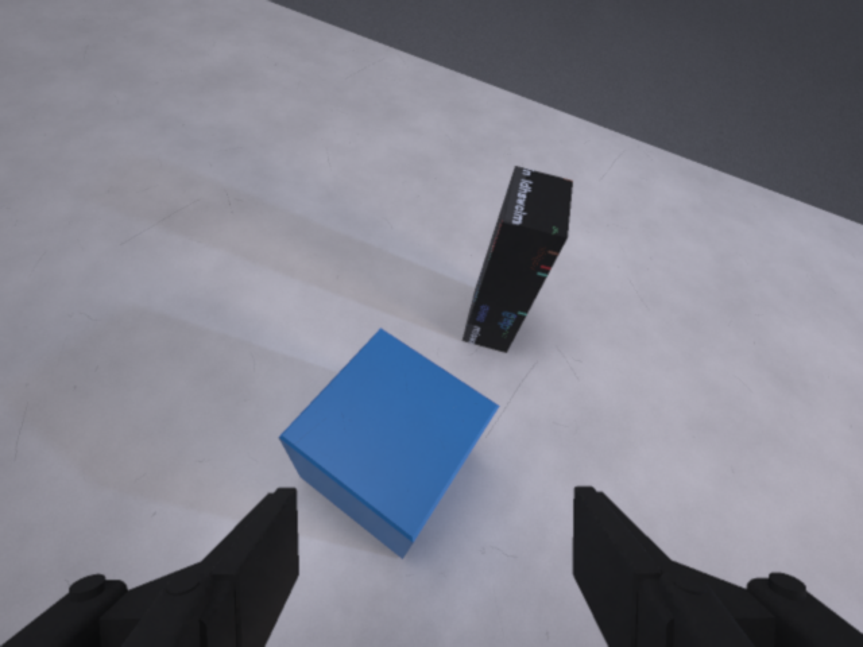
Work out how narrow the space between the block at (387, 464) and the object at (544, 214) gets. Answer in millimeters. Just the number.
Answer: 53
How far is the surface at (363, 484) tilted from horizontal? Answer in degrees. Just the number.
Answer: 0
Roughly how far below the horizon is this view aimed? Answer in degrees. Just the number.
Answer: 56
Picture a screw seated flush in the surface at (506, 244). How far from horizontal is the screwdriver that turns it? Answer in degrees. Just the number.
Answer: 0
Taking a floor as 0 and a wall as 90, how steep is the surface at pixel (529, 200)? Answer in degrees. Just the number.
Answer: 0
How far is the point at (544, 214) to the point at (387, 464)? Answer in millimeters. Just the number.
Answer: 119
